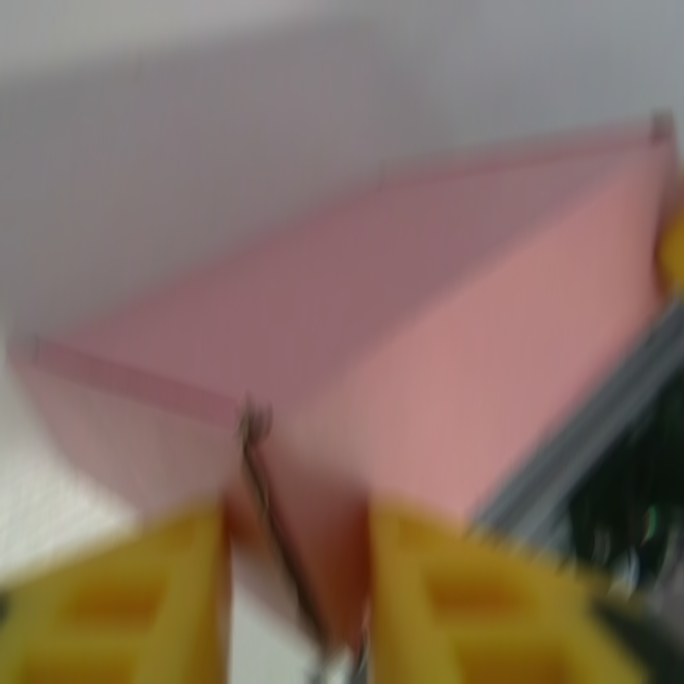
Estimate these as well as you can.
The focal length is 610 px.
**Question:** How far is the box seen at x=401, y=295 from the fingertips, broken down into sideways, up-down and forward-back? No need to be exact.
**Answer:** right 1 inch, up 1 inch, forward 1 inch

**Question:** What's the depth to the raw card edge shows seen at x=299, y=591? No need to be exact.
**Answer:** 3 inches

